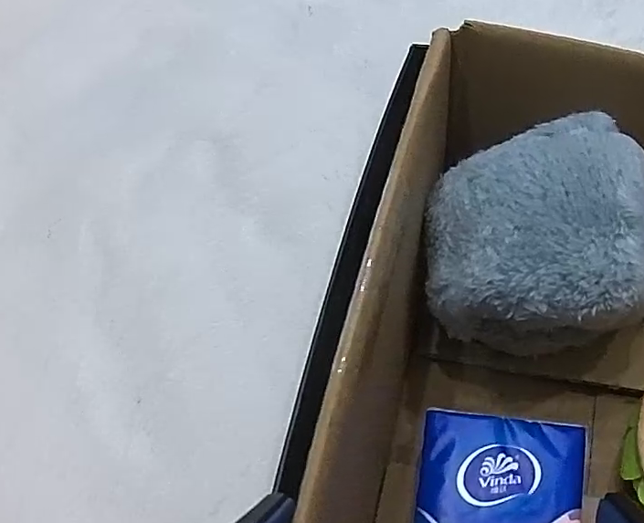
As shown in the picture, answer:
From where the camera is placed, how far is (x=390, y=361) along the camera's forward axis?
19.8 cm

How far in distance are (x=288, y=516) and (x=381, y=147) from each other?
0.646ft

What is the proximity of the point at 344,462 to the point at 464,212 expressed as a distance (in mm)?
84

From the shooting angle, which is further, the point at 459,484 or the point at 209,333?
the point at 209,333

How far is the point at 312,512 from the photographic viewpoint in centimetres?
13.4

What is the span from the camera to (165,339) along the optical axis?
11.31 inches

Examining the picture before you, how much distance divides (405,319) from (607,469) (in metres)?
0.092

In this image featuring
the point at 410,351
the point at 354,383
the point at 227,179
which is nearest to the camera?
the point at 354,383

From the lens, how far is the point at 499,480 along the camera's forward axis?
0.623ft

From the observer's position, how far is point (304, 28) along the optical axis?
16.22 inches

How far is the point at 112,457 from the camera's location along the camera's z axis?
0.258 meters

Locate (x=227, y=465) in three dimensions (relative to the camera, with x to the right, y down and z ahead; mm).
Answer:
(-37, 76, 247)

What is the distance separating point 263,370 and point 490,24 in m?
0.156

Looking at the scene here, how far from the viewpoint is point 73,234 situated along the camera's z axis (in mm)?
337

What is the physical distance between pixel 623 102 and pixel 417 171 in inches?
3.18

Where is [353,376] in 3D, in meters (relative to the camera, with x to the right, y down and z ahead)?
(0.007, 0.027, 0.156)

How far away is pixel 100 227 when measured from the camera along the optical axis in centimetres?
33.6

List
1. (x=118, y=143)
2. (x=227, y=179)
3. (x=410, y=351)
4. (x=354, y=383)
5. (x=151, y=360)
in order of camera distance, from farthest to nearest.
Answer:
(x=118, y=143) > (x=227, y=179) > (x=151, y=360) > (x=410, y=351) > (x=354, y=383)

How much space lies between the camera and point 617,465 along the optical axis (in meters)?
0.215

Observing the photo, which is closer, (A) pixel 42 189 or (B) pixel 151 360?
(B) pixel 151 360

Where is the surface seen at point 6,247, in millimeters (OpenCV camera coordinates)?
(-173, -12, 343)

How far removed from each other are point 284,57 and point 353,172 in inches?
4.41
